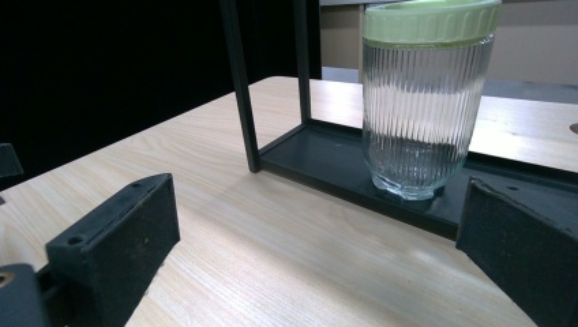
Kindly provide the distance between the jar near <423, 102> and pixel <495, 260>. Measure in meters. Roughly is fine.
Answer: 0.14 m
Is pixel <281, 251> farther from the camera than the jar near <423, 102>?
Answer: yes
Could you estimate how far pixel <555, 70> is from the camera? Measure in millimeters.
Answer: 1201 mm
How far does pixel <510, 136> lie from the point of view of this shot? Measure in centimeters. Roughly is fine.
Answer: 34 cm
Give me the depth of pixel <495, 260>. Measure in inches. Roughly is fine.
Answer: 3 in
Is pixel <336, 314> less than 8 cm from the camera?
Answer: no
